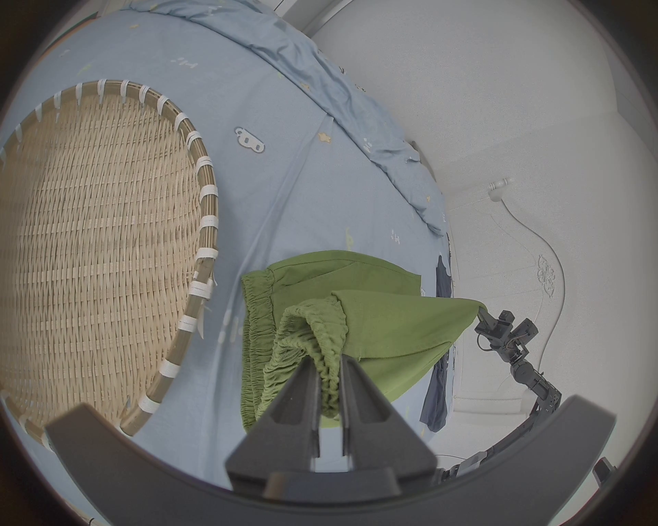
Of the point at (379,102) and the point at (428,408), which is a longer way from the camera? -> The point at (379,102).
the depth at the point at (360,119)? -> Approximately 42 cm.
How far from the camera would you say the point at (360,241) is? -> Approximately 34 cm.
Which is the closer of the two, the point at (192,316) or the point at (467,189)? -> The point at (192,316).
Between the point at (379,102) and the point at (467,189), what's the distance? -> Approximately 104 cm.
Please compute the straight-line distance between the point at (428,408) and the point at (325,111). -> Approximately 96 cm.
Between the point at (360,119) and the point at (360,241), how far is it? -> Approximately 38 cm.
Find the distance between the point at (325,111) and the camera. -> Approximately 38 cm.
